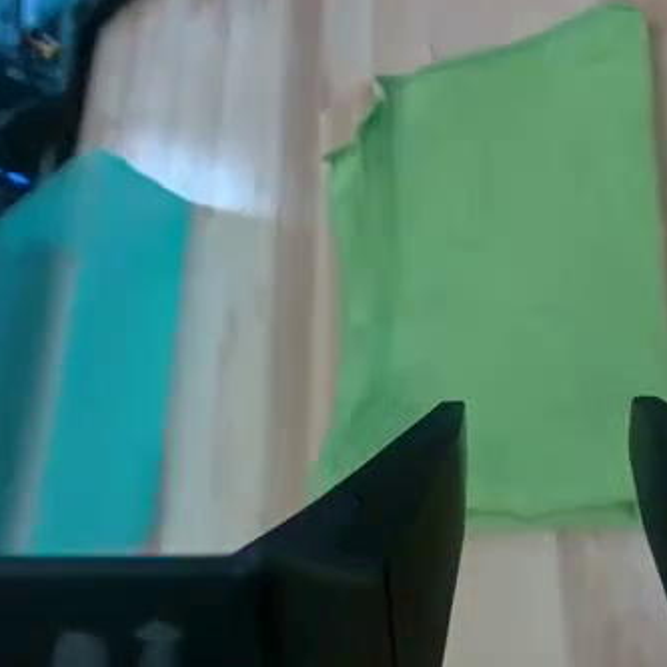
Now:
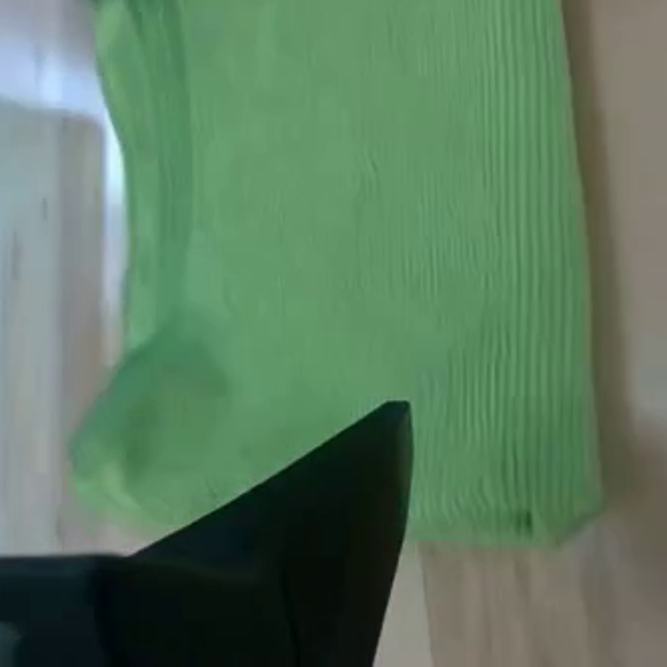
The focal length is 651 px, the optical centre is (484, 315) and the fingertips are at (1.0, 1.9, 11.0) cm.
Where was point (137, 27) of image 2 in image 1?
[365, 182]
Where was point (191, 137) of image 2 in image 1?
[396, 254]
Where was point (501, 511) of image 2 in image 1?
[616, 501]
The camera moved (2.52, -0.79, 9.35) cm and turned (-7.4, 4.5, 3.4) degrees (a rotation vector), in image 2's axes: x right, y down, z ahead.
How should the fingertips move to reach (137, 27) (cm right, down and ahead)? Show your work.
In image 1: (365, 182)
Lens distortion: small
With the camera's turn undone = (365, 182) rotated by (7.4, -4.5, -3.4) degrees = (295, 98)
Parallax in x = 295 - 137 = 158 px
Pixels from centre = 295 - 484 = -189 px
Depth = (focal length * move right - pixels from centre * move ahead) / parallax = (651 * 2.52 - (-189) * 9.35) / 158 = (1640.52 - (-1767.15)) / 158 = 3407.67 / 158 = 21.6 cm
Right of the camera ~ -11.7 cm
Down from the camera ~ -9.7 cm
Offset = (right, down, depth) - fingertips = (-11.7, -9.7, 21.6) - (1.0, 1.9, 11.0) = (-12.7, -11.6, 10.6) cm
Would closing now pinch that exact spot? no
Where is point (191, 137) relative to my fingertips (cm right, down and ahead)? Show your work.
In image 1: (396, 254)
Lens distortion: small
With the camera's turn undone = (396, 254) rotated by (7.4, -4.5, -3.4) degrees = (335, 173)
Parallax in x = 335 - 191 = 144 px
Pixels from centre = 335 - 484 = -149 px
Depth = (focal length * move right - pixels from centre * move ahead) / parallax = (651 * 2.52 - (-149) * 9.35) / 144 = (1640.52 - (-1393.15)) / 144 = 3033.67 / 144 = 21.1 cm
Right of the camera = (x - centre x) * depth / focal length = (191 - 484) * 21.1 / 651 = -9.5 cm
Down from the camera = (y - centre y) * depth / focal length = (137 - 315) * 21.1 / 651 = -5.8 cm
Offset = (right, down, depth) - fingertips = (-9.5, -5.8, 21.1) - (1.0, 1.9, 11.0) = (-10.5, -7.7, 10.1) cm
Would closing now pinch that exact spot? no
